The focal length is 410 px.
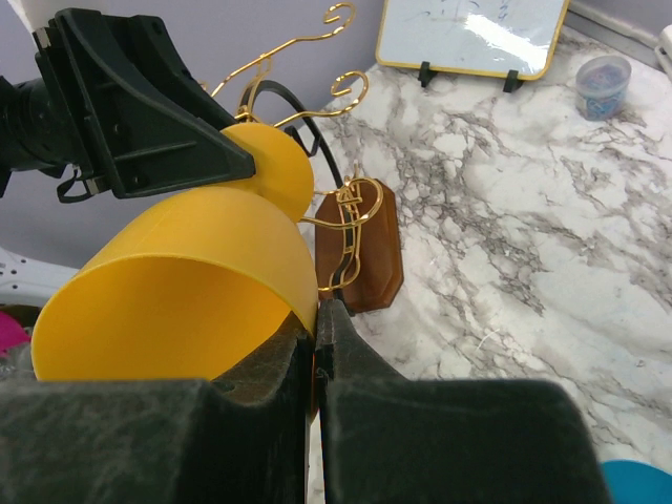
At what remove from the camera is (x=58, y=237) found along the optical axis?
78.5 cm

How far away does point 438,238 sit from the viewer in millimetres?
584

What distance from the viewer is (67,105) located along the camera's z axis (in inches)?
8.93

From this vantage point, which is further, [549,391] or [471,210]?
[471,210]

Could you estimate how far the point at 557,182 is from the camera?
53.8 centimetres

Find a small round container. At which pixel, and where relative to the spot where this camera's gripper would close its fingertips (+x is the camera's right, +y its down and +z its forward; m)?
(604, 84), offset (0.340, -0.230, 0.362)

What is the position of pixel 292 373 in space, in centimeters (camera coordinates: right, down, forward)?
(-0.9, 2.4, 8.4)

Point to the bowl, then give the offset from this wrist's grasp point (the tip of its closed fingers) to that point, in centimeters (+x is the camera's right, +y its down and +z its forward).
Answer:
[179,303], offset (-5.6, 0.1, 1.3)

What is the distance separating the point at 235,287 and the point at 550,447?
0.504ft

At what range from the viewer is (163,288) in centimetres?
15.9

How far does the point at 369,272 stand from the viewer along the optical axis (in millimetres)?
594

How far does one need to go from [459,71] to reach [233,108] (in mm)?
401

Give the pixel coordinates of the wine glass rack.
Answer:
(363, 247)

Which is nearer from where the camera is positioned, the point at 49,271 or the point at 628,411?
the point at 628,411

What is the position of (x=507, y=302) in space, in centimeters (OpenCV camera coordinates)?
(20.9, 6.0, 50.8)

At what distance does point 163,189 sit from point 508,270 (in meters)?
0.427

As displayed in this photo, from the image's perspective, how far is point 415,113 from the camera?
691mm

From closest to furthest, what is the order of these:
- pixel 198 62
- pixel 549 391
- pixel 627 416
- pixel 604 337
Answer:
pixel 549 391 → pixel 627 416 → pixel 604 337 → pixel 198 62

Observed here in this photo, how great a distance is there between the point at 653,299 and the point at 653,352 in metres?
0.057

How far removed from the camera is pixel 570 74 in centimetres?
59.1
